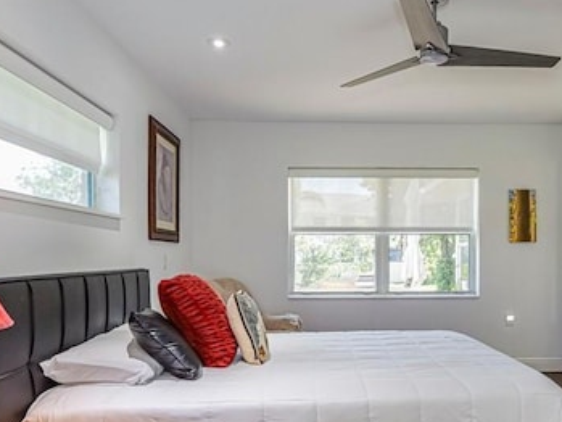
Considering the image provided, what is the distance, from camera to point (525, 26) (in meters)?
3.04

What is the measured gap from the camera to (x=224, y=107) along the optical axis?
4.91 metres

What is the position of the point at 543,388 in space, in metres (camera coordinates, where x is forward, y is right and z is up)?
(1.90, 0.99, -0.67)

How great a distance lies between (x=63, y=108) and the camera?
2889 mm

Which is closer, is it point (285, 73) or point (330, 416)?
point (330, 416)

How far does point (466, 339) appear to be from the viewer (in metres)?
3.00

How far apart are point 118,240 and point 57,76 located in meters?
1.04

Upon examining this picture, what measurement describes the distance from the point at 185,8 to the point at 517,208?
3.69m

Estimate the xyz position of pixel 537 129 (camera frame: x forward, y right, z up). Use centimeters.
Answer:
(526, 253, 80)

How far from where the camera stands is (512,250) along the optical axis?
5183 millimetres

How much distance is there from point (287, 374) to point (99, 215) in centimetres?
151

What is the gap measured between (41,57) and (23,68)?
0.53ft

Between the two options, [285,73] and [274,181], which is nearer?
[285,73]

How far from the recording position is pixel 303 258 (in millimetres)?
5357

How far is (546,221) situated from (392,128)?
180 centimetres

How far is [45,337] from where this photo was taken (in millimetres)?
2182

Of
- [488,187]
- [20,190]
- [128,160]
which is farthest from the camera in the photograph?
[488,187]

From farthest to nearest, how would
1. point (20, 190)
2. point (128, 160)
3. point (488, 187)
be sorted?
1. point (488, 187)
2. point (128, 160)
3. point (20, 190)

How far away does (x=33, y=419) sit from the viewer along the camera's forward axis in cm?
190

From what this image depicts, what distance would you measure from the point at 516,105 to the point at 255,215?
2.56m

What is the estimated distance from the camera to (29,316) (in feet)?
6.87

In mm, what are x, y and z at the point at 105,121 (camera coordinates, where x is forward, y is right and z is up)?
(3318, -982, 490)

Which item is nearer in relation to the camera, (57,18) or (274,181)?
(57,18)
